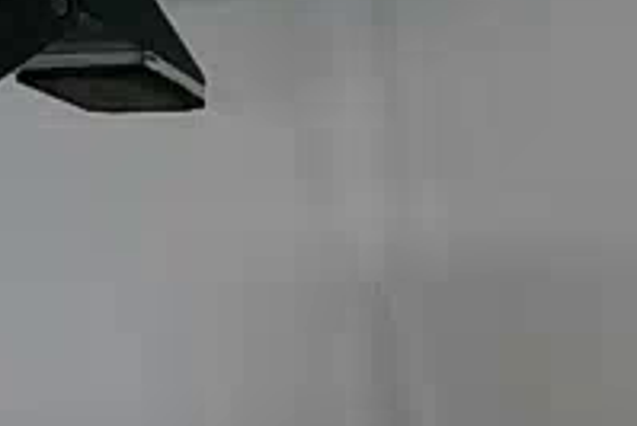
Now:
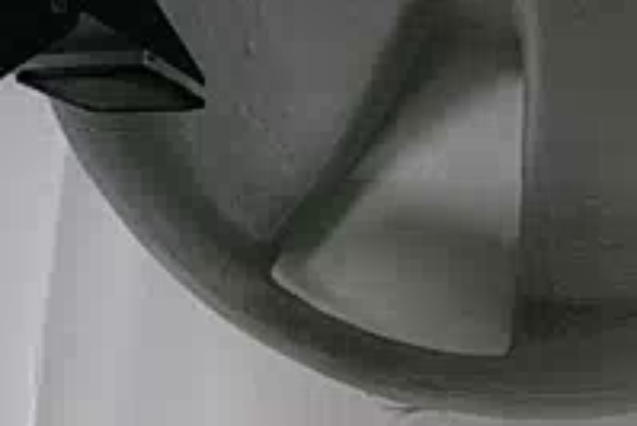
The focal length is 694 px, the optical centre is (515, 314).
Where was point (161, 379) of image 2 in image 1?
out of view
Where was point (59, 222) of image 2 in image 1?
out of view
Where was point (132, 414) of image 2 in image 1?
out of view
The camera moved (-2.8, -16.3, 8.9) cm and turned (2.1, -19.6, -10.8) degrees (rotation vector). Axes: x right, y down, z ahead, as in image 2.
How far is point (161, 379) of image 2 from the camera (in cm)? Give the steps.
In image 1: out of view, so can't triangulate
Estimated depth ≈ 22.6 cm
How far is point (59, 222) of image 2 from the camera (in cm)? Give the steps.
In image 1: out of view, so can't triangulate
Estimated depth ≈ 23.2 cm
